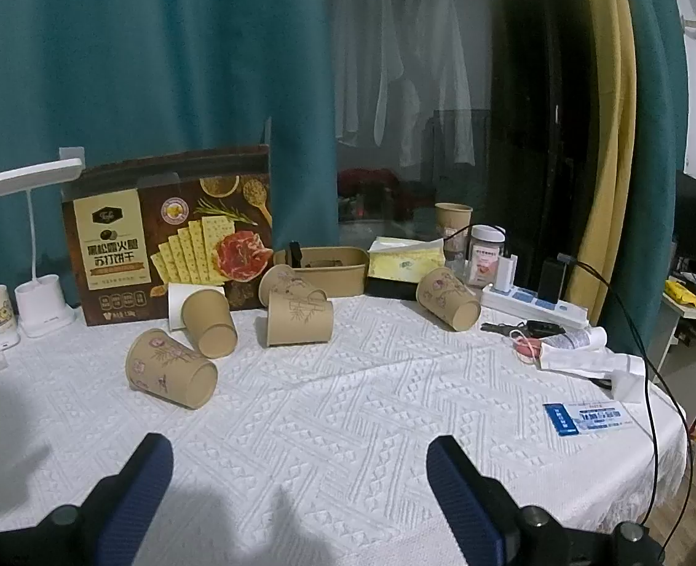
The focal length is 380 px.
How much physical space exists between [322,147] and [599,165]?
0.733m

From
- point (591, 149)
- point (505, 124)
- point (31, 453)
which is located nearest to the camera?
point (31, 453)

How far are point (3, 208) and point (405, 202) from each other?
3.745ft

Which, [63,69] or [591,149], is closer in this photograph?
[63,69]

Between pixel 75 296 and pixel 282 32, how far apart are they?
614mm

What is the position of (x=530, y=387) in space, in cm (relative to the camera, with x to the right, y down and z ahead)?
(22.5, 11.7, 40.6)

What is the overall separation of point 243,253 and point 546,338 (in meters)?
0.468

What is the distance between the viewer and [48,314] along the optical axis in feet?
1.652

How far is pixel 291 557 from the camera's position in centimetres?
21.2

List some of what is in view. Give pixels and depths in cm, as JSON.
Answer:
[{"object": "brown paper cup", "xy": [170, 368], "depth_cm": 33.8}]

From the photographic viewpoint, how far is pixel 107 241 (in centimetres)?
48.4

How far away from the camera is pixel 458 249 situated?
70.6 centimetres

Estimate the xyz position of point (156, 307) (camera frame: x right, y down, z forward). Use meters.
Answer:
(-0.301, 0.034, 0.541)

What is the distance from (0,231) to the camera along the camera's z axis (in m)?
0.488

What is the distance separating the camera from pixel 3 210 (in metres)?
0.478

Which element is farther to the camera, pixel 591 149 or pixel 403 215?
pixel 403 215

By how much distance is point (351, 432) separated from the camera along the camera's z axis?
13.42 inches

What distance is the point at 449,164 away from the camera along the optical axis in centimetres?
138.7
